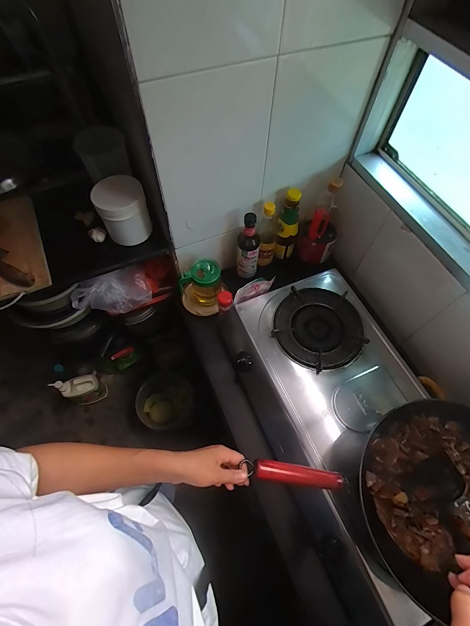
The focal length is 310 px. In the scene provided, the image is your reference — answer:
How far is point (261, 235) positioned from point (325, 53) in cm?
44.0

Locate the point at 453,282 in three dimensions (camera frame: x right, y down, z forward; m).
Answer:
(0.486, -0.068, 0.687)

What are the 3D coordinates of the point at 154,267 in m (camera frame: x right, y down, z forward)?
(-0.263, -0.149, 1.011)

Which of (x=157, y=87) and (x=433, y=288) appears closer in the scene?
(x=157, y=87)

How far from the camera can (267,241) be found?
94.1 cm

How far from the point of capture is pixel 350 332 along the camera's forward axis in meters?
0.81

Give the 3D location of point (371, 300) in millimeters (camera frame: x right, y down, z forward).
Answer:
(424, -39, 960)

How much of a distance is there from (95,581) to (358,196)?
929mm

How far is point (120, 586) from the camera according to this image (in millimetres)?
265

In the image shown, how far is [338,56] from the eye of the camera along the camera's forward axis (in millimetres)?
605

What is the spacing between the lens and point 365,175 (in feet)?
2.69

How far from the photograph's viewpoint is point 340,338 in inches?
31.56

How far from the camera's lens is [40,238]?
3.082 feet

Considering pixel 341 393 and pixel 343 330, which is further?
pixel 343 330

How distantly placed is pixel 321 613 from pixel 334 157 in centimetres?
127.0

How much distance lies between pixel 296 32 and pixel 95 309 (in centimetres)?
86.3

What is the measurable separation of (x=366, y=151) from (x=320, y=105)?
0.22 metres

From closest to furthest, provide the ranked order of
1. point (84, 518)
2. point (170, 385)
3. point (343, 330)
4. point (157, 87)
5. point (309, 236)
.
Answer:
point (84, 518) → point (157, 87) → point (343, 330) → point (309, 236) → point (170, 385)

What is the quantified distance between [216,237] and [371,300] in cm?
51.4

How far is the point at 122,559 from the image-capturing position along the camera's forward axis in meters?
0.28

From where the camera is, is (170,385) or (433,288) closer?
(433,288)

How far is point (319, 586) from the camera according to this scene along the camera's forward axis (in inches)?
35.97

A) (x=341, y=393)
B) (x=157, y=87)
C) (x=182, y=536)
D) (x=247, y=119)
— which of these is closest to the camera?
(x=182, y=536)
